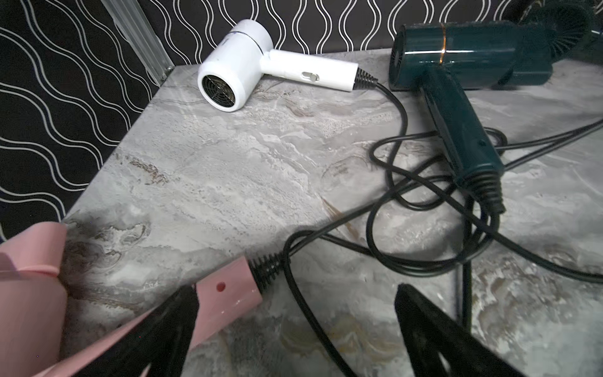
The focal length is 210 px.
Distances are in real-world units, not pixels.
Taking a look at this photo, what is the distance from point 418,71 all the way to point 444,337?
0.814 feet

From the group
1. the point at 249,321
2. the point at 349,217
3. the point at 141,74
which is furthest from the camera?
the point at 141,74

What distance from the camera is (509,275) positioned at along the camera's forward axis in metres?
0.150

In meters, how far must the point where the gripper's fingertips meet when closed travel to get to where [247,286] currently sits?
0.055

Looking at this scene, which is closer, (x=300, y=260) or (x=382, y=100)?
(x=300, y=260)

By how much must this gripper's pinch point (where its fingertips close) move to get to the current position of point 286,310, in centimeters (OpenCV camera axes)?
(-0.8, 4.0, 5.8)

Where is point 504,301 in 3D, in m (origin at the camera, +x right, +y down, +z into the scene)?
(0.141, 0.078, 0.142)

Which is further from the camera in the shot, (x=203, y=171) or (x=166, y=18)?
(x=166, y=18)

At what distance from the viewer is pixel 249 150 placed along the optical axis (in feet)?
0.817

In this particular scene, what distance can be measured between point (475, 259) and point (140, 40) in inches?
20.02

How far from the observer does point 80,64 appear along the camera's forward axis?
264 millimetres

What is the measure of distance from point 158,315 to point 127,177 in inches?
9.46

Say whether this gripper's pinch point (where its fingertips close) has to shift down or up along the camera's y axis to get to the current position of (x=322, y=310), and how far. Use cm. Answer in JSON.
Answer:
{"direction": "down", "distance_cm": 3.8}

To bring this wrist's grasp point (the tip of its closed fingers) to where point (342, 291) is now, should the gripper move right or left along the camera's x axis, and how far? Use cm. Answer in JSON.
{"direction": "right", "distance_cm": 3.4}

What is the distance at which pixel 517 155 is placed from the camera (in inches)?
8.02

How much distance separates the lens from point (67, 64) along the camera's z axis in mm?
251

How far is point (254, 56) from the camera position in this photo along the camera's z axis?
277mm

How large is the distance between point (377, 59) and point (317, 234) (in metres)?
0.286

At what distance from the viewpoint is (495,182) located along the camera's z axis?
0.506 ft

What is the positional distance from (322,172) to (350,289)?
4.16 inches

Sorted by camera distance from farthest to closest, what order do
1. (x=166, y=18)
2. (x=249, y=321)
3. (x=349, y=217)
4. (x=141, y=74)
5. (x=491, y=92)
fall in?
(x=166, y=18) → (x=141, y=74) → (x=491, y=92) → (x=349, y=217) → (x=249, y=321)

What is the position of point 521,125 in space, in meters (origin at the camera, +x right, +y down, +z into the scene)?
(0.239, -0.052, 0.223)

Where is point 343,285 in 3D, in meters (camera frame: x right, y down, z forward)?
(0.035, 0.076, 0.158)

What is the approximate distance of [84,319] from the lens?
164 mm

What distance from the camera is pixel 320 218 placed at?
0.627 ft

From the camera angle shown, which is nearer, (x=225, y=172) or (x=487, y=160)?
(x=487, y=160)

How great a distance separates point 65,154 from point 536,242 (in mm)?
465
